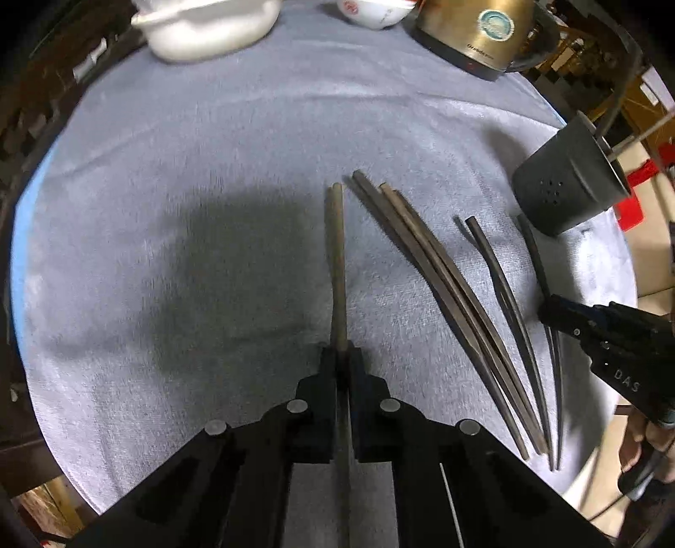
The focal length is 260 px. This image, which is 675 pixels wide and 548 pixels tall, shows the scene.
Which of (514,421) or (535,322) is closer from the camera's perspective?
(514,421)

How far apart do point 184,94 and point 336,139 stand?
152mm

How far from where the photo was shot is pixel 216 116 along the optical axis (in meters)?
0.149

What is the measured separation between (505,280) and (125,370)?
24.5cm

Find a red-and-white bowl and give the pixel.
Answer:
(371, 13)

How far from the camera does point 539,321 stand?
6.21 inches

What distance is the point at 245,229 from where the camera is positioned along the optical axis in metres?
0.135

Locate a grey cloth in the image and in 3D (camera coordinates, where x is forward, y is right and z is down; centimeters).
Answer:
(210, 168), at (13.9, -8.1, -7.8)

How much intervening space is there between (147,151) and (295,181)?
0.122 m

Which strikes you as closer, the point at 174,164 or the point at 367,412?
the point at 367,412

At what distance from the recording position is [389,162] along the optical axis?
16.1cm

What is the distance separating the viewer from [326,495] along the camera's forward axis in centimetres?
11.1

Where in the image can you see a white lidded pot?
[210,25]

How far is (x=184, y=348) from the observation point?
0.116 metres

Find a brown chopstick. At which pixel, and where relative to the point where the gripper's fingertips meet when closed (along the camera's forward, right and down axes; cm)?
(337, 261), offset (0.6, 0.1, -4.9)

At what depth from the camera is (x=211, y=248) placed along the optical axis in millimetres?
129

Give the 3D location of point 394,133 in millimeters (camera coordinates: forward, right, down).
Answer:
(169, 44, -119)

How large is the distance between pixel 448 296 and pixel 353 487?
123 millimetres

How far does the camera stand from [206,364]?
116 mm

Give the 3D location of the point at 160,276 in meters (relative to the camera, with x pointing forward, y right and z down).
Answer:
(0.121, -0.098, -0.007)

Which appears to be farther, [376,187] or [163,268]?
[376,187]

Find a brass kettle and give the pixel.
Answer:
[476, 33]
